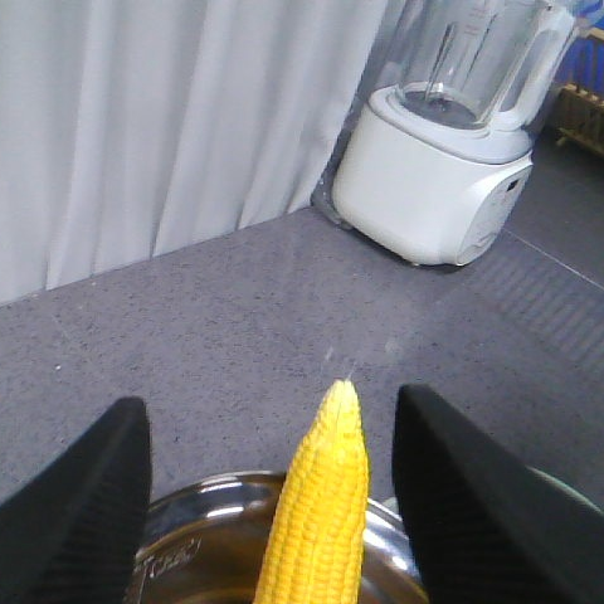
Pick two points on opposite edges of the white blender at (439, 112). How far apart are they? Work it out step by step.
Physical span ≈ 20.0 cm
Edge pixels: (381, 89), (531, 149)
Span in pixels = sqrt((531 - 381)^2 + (149 - 89)^2) = 162 px
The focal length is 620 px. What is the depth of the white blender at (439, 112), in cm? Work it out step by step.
Distance from the camera = focal length * physical span / span in pixels = 620 * 20.0 / 162 = 76.5 cm
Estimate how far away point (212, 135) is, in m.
0.669
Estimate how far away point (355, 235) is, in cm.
85.4
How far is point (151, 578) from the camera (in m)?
0.299
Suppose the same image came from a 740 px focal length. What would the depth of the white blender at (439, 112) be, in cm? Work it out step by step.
Distance from the camera = focal length * physical span / span in pixels = 740 * 20.0 / 162 = 91.4 cm
